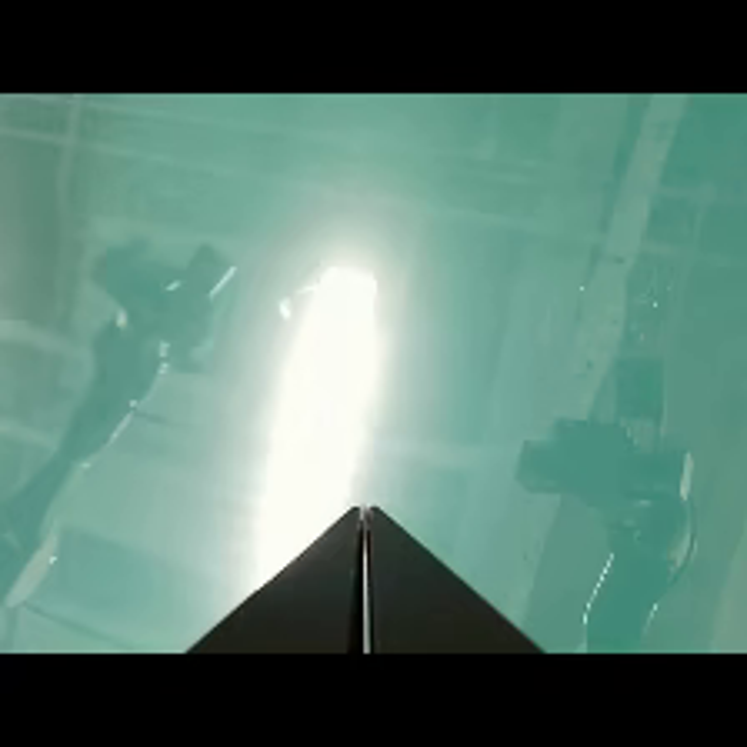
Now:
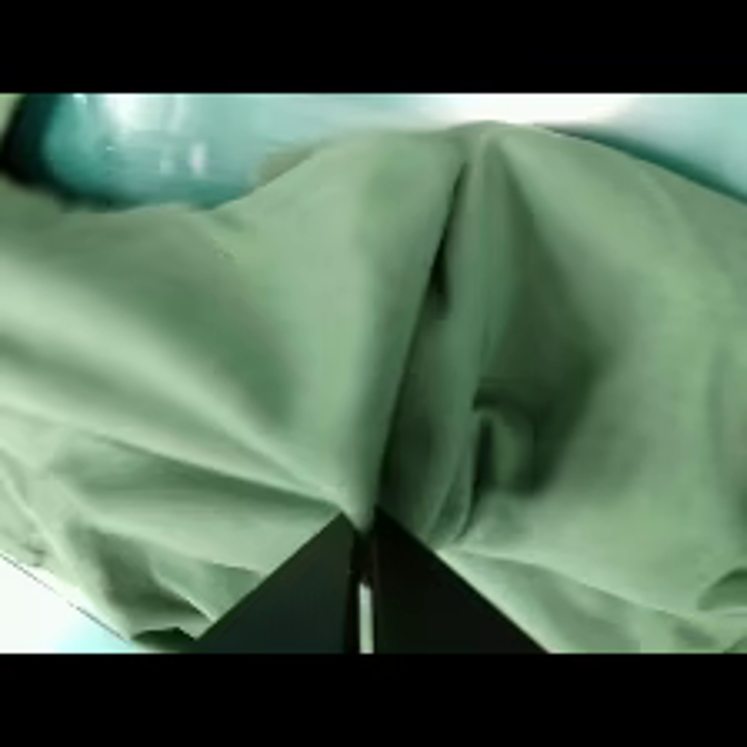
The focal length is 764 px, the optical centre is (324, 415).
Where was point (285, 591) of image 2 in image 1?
on the gripper
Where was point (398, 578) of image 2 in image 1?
on the gripper
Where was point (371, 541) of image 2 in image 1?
on the gripper
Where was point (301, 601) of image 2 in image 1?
on the gripper
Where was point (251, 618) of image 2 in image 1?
on the gripper
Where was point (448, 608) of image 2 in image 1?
on the gripper
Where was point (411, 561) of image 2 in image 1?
on the gripper
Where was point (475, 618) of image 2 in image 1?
on the gripper
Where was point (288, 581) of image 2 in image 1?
on the gripper
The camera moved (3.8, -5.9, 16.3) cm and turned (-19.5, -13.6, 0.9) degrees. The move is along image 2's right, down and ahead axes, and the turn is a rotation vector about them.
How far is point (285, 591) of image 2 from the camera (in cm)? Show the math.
Match in image 1: it moves with the camera, so can't triangulate
Depth by eye ≈ 12.3 cm
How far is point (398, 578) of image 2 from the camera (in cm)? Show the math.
Match in image 1: it moves with the camera, so can't triangulate
Depth by eye ≈ 12.9 cm
